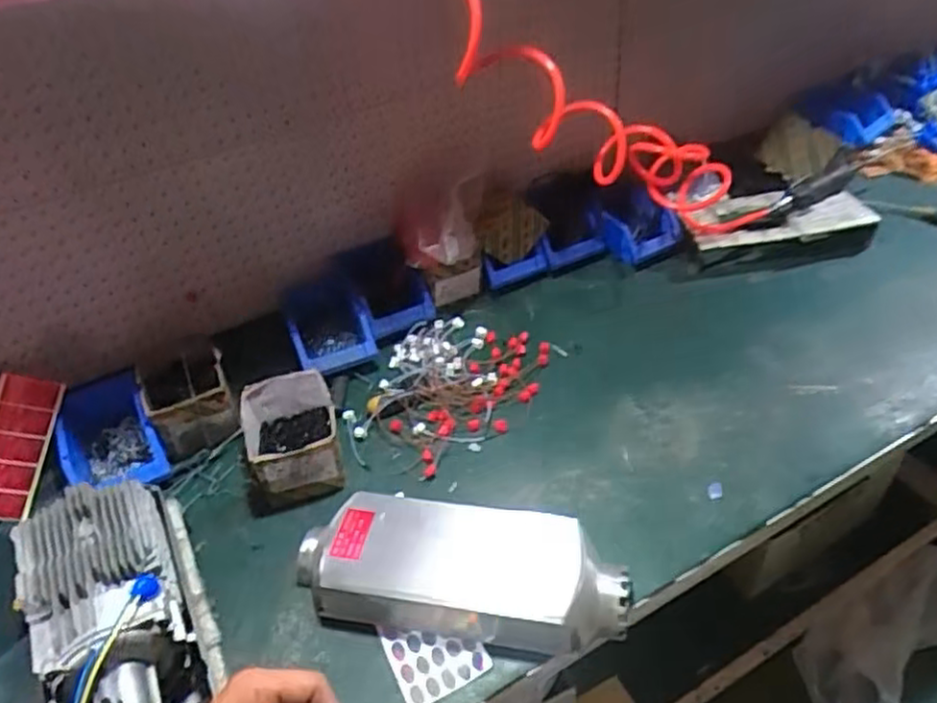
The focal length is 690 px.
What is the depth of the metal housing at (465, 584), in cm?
78.9
